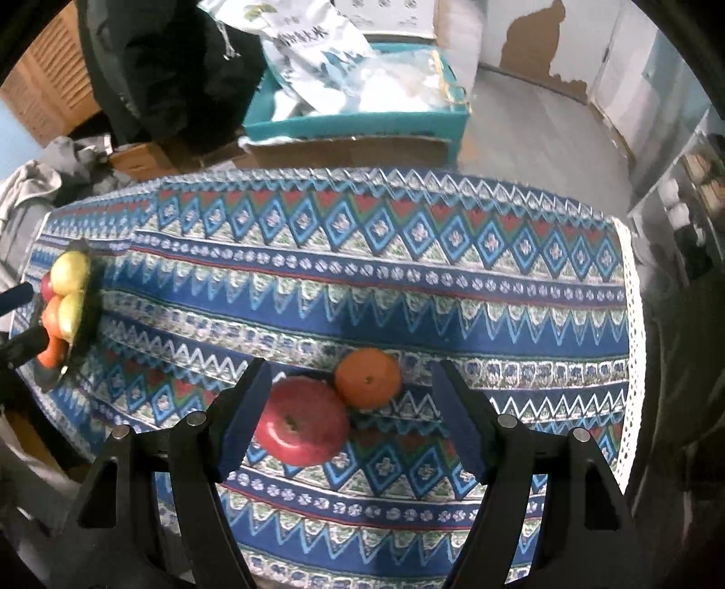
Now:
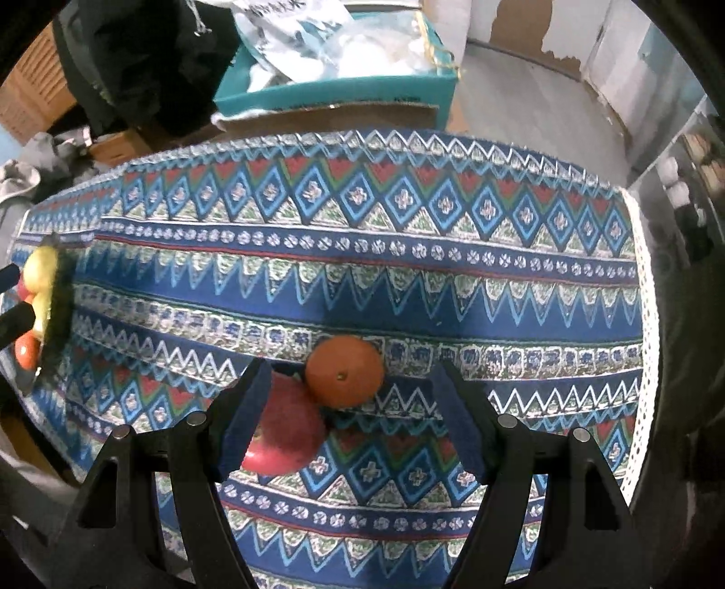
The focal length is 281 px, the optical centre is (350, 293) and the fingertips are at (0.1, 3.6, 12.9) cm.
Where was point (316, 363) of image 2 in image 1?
[343, 371]
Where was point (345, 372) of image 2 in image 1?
[367, 380]
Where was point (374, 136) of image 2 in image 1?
[395, 174]
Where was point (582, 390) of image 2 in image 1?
[572, 399]
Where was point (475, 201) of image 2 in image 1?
[480, 235]
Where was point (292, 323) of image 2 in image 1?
[321, 337]
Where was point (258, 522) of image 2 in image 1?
[282, 513]
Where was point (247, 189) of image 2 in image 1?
[281, 217]
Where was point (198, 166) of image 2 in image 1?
[234, 191]
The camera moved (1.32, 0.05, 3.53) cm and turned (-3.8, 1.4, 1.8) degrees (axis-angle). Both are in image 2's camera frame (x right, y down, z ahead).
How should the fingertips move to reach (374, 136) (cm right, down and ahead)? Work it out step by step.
In image 1: (395, 174)
Lens distortion: too large to triangulate
Depth: about 21.0 cm
Right of the camera: about 2.0 cm
Down from the camera: about -13.3 cm
Offset = (right, down, depth) - fingertips = (2.0, -13.3, 21.0) - (0.1, 3.6, 12.9) = (1.9, -16.9, 8.1) cm
Between the fingers? no
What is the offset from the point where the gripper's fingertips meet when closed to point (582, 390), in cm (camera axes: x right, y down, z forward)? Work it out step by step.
In image 1: (572, 399)
Lens distortion: large, but it mostly cancels out here
Without the rotation = (572, 399) rotated by (3.8, -1.4, -1.8) degrees = (559, 370)
Shift in x = 559 - 582 = -23 px
Pixels from centre = 559 - 350 = 209 px
Depth = (focal length * move right - pixels from centre * move ahead) / shift = (281 * 1.32 - 209 * 3.53) / (-23) = (370.92 - 737.77) / (-23) = -366.85 / (-23) = 16.0 cm
Right of the camera: about 19.1 cm
Down from the camera: about 8.0 cm
Offset = (right, down, depth) - fingertips = (19.1, 8.0, 16.0) - (0.1, 3.6, 12.9) = (19.0, 4.4, 3.1) cm
Between the fingers? no
